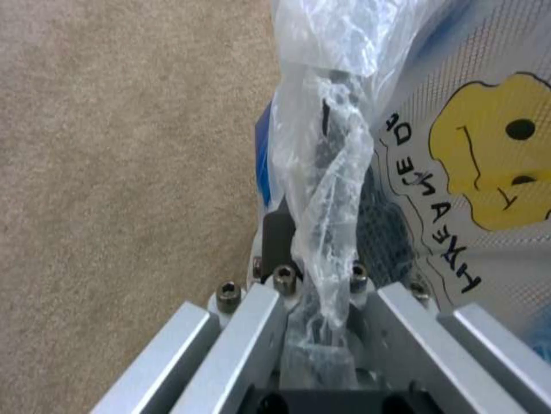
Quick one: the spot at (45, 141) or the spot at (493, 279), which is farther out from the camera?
The spot at (45, 141).

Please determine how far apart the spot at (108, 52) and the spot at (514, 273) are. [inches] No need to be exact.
19 inches.

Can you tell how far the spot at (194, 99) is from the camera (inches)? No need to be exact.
16 inches.

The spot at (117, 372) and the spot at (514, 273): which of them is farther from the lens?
The spot at (117, 372).

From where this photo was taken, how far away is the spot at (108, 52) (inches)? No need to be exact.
16 inches.

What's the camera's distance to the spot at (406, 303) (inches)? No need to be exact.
3 inches.

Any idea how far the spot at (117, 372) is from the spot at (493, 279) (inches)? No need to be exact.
15 inches.

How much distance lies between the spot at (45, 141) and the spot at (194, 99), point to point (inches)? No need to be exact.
8 inches.

